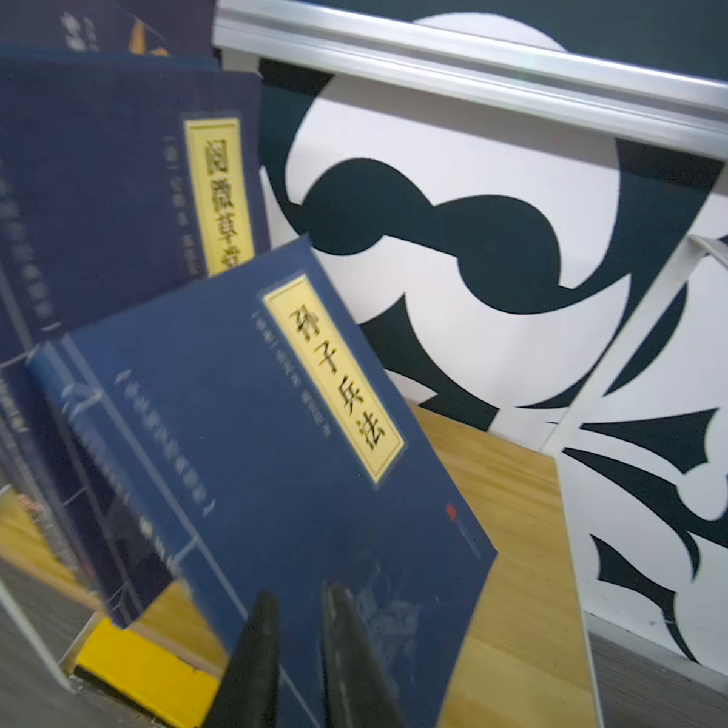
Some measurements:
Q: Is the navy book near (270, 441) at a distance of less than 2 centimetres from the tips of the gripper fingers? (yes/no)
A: no
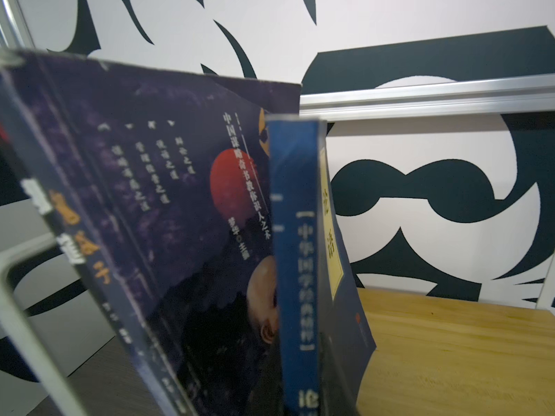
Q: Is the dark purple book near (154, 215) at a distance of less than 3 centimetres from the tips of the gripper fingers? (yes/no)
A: no
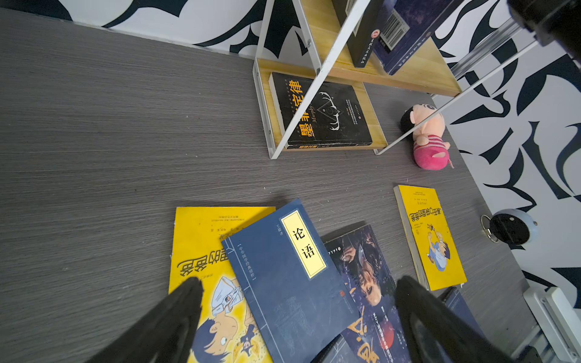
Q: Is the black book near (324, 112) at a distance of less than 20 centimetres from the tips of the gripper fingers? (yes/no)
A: no
